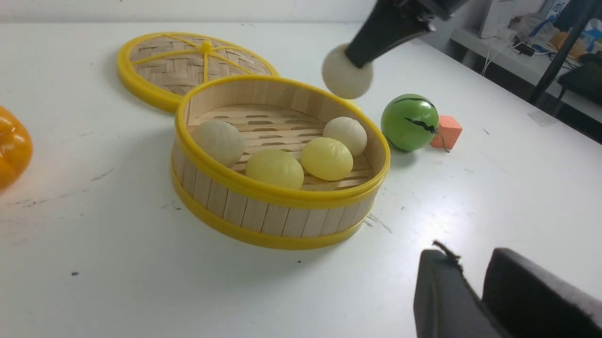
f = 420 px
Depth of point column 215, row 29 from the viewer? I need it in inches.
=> 30.5
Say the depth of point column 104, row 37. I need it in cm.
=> 63.2
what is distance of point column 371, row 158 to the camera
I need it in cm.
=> 47.4
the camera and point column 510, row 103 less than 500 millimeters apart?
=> no
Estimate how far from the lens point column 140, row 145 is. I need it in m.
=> 0.453
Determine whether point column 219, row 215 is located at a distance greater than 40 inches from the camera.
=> no
